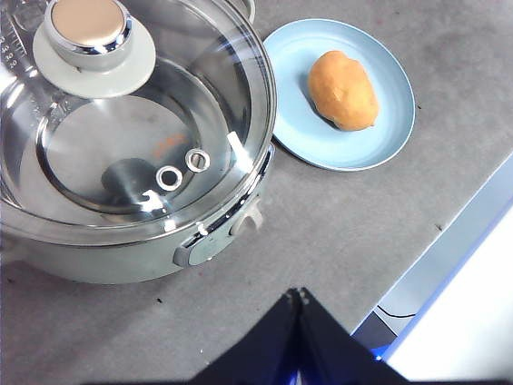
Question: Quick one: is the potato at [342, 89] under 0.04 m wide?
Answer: no

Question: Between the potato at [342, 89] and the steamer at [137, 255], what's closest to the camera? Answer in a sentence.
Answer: Of the potato at [342, 89] and the steamer at [137, 255], the lower depth value goes to the steamer.

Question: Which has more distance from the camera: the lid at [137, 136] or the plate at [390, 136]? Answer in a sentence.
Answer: Out of the plate at [390, 136] and the lid at [137, 136], the one further from the camera is the plate.

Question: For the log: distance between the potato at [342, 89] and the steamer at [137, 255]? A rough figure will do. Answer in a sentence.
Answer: The actual distance between the potato at [342, 89] and the steamer at [137, 255] is close to 11 in.

